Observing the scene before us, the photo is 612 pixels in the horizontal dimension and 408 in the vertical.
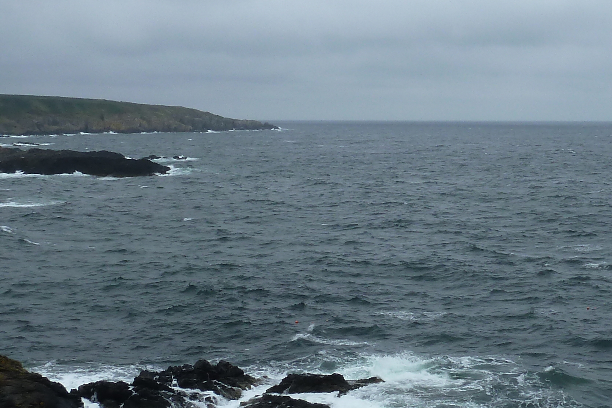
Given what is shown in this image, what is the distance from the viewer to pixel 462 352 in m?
37.2

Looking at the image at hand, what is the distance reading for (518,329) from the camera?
4074cm

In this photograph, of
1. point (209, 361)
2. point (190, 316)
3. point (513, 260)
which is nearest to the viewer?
point (209, 361)

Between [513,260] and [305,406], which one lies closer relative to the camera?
[305,406]

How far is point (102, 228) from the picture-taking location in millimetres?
76737

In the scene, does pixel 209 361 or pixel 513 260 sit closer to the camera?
pixel 209 361

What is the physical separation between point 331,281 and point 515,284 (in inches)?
464

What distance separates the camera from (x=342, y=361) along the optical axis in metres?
36.6

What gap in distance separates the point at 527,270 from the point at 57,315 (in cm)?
2975

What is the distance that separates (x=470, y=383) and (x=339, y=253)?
31.5 metres

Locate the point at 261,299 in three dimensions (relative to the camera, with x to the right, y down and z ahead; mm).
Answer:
(-2504, 5645, 48993)

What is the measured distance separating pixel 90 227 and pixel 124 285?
2524 cm

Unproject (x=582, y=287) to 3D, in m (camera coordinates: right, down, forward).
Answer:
(17.15, 5.22, 49.66)

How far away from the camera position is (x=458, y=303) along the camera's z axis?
46754mm

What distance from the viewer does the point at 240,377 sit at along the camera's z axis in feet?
111

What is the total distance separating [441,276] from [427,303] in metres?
7.61

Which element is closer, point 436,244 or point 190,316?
point 190,316

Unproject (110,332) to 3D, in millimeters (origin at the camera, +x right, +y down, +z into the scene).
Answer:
(-9565, 6441, 42389)

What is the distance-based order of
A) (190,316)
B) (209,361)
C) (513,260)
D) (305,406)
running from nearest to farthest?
(305,406)
(209,361)
(190,316)
(513,260)

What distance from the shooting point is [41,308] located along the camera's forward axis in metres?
47.2

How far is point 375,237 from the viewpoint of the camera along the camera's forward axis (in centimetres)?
7128

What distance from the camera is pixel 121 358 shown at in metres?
38.0

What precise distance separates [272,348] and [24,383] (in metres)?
13.0
